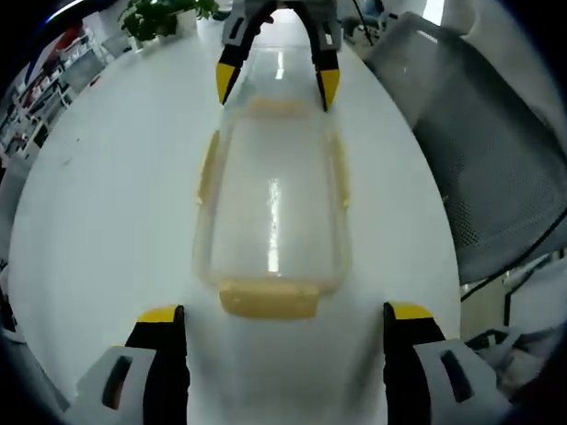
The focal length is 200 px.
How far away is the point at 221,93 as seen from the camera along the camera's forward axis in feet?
0.596

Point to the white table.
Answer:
[105, 198]

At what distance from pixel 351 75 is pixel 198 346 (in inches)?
15.59

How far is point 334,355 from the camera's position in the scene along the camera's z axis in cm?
10.9

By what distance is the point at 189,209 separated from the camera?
152mm

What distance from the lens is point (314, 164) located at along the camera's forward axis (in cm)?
17.1

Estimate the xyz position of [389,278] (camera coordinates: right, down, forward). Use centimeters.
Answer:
(8.4, 5.1, 13.1)

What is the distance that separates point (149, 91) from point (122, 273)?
1.064 feet

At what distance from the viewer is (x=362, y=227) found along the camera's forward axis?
0.484 feet

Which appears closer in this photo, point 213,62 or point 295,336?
point 295,336

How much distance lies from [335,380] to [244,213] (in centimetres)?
14.9

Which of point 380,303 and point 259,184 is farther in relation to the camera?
point 259,184

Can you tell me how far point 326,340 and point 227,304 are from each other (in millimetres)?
75

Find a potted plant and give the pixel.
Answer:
[160, 13]

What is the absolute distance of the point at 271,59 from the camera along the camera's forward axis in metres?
0.270

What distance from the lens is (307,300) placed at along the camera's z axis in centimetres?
12.5

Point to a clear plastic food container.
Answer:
(275, 206)

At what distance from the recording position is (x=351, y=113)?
0.204 meters

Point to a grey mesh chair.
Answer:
(482, 151)

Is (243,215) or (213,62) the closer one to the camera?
(243,215)

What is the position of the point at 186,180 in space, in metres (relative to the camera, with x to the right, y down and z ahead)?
(-0.090, -0.030, 0.164)
